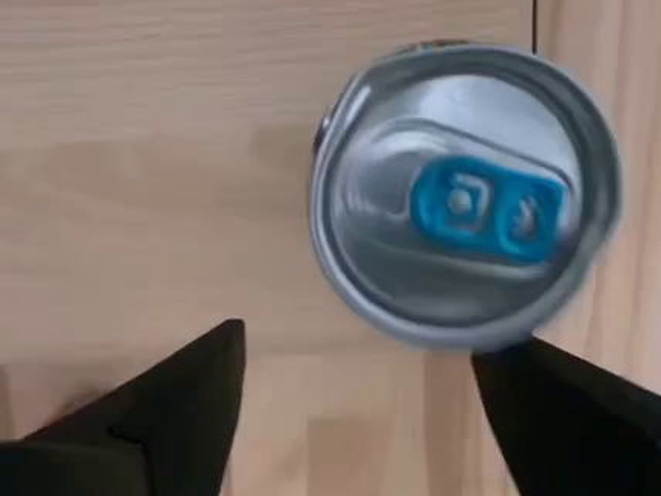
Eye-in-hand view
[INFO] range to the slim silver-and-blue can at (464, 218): 8.8 cm
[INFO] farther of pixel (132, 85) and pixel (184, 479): pixel (132, 85)
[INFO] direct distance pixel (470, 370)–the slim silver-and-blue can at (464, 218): 21.4 cm
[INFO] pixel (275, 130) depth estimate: 21.5 cm
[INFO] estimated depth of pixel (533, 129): 8.8 cm
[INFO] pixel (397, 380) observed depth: 28.5 cm
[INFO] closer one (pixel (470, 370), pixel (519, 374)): pixel (519, 374)
